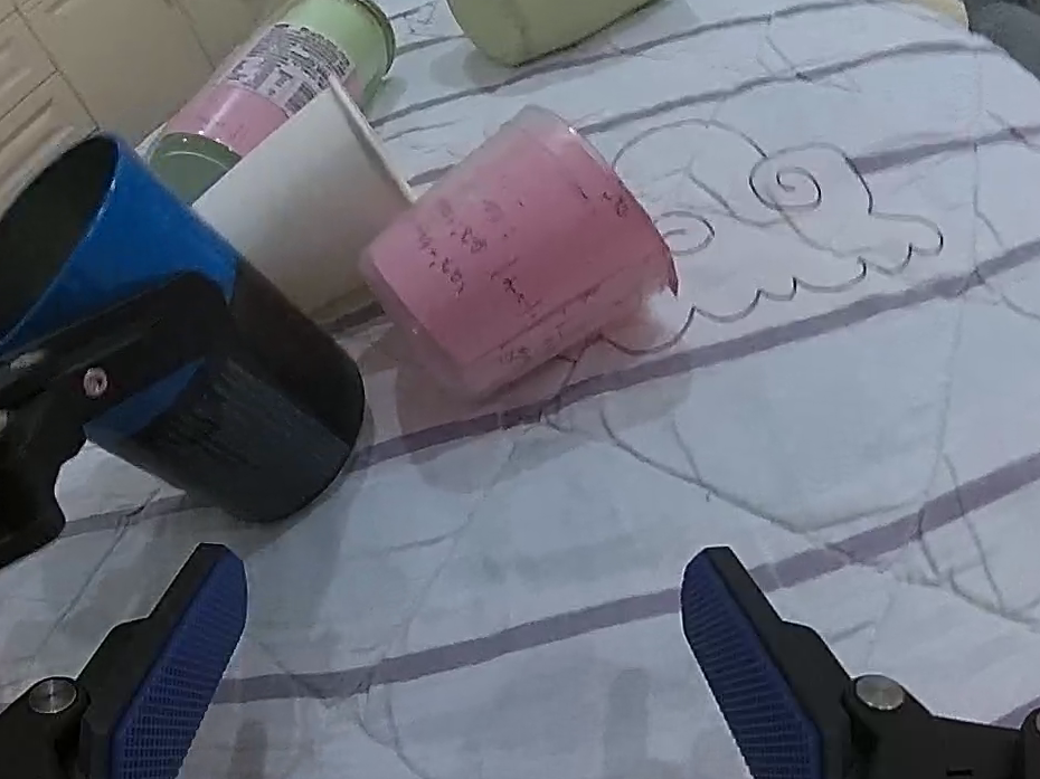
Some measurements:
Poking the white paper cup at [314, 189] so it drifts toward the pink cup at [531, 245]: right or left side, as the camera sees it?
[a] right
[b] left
[b]
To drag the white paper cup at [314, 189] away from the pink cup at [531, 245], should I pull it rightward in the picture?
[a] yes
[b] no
[b]
